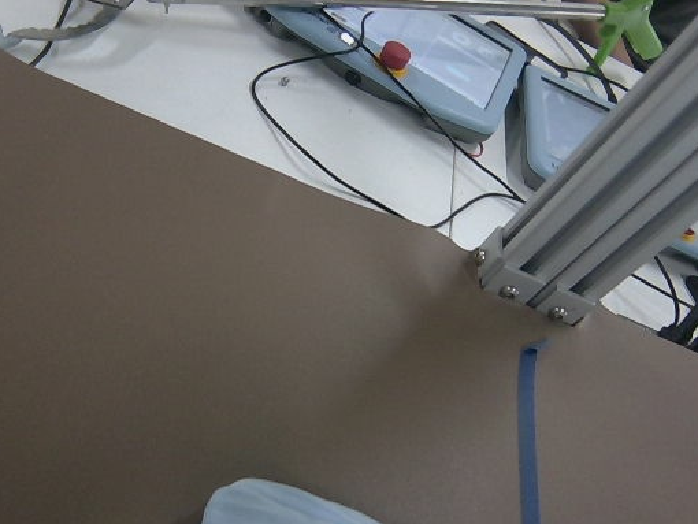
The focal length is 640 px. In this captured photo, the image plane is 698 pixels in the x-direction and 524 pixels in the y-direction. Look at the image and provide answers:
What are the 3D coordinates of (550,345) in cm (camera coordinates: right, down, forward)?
(10.9, 4.5, 34.7)

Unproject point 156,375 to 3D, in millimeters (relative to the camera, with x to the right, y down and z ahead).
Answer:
(-75, 44, 244)

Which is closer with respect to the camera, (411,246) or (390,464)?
(390,464)

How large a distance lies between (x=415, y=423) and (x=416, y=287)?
0.252 feet

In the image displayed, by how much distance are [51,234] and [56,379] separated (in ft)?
0.22

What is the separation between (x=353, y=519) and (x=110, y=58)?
1.365 ft

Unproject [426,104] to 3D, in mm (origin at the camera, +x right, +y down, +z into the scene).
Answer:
(72, -146, 603)

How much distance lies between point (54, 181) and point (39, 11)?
0.30 m

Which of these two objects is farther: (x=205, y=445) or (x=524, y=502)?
(x=524, y=502)

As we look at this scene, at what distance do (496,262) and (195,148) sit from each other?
0.571 ft

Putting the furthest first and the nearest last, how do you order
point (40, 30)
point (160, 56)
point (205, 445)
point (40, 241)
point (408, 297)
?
point (160, 56), point (40, 30), point (408, 297), point (40, 241), point (205, 445)

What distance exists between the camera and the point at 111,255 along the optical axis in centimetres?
26.7

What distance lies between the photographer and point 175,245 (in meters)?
0.28

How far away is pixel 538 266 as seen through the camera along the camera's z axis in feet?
1.17

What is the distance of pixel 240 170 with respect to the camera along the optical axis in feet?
1.07

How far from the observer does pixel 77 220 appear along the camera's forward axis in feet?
0.89

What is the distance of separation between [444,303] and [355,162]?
24.0 cm

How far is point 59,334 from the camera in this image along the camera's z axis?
237 mm

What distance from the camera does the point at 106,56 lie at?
0.50 m

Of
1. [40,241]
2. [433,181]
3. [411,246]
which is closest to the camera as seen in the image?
[40,241]

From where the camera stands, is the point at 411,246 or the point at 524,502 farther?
the point at 411,246

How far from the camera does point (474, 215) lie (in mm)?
557

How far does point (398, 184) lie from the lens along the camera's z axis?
1.799ft
